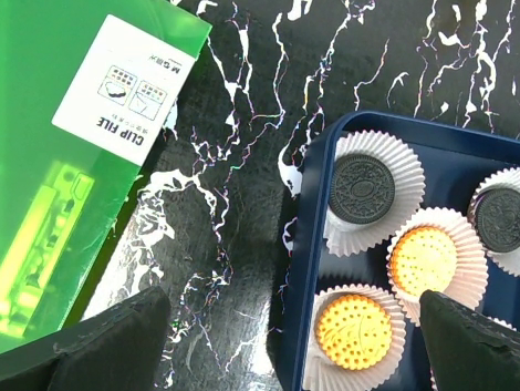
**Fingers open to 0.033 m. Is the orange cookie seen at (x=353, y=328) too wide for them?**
yep

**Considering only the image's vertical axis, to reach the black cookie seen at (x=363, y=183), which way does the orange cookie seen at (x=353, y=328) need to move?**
up

